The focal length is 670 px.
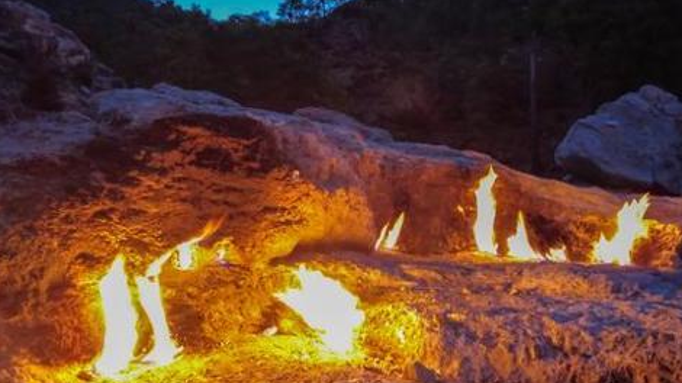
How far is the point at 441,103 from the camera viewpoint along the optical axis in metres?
23.0

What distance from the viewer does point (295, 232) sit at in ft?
15.6

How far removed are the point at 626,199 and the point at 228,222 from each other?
4353 millimetres

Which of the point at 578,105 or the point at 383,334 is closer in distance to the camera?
the point at 383,334

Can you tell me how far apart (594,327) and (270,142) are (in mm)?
2375

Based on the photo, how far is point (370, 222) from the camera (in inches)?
205

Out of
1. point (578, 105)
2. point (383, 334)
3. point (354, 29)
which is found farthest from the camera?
point (354, 29)

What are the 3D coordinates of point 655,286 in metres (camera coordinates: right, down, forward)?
(1.85, 0.56, 3.87)

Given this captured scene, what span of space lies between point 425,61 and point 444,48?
1648 mm

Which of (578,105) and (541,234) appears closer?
(541,234)

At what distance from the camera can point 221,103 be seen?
571 cm

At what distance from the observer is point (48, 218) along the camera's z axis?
3908mm

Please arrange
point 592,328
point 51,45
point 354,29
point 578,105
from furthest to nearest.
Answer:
point 354,29
point 578,105
point 51,45
point 592,328

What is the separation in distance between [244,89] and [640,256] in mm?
11929

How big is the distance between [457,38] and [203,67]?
54.6ft

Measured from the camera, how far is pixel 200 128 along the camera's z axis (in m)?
4.36

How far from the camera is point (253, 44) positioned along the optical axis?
17.3 meters

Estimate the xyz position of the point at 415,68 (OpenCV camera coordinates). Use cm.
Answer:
(285, -466, 2533)

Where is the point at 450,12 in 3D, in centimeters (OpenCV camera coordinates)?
(519, -847, 3145)

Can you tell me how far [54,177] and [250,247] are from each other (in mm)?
1308

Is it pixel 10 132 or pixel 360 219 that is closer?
pixel 10 132

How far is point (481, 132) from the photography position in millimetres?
21266

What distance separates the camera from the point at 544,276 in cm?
431
